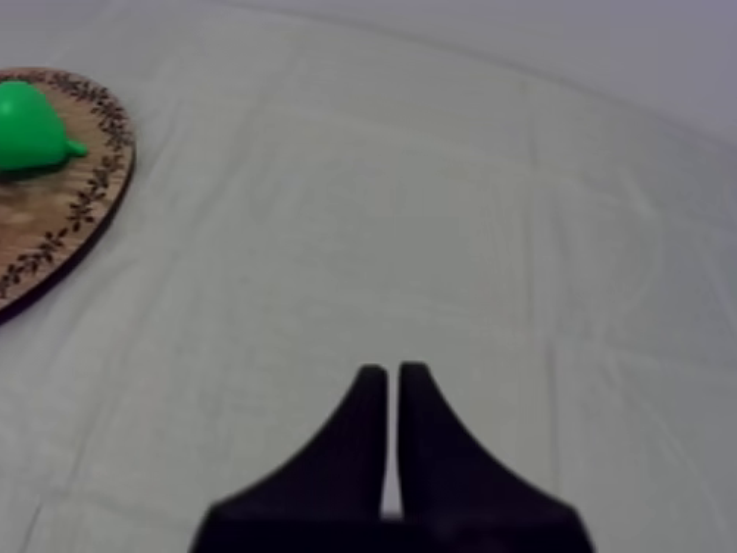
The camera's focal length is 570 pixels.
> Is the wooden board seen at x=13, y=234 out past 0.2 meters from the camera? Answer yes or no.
yes
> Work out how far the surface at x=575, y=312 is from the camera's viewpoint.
The surface at x=575, y=312 sits 0.371 meters from the camera.
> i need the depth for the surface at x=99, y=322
The camera sees the surface at x=99, y=322 at a depth of 0.308 meters.
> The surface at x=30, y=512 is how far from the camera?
From the lens, the surface at x=30, y=512 is about 0.227 meters away.
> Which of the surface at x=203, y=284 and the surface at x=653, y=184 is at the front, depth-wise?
Of the surface at x=203, y=284 and the surface at x=653, y=184, nearest the camera position is the surface at x=203, y=284.
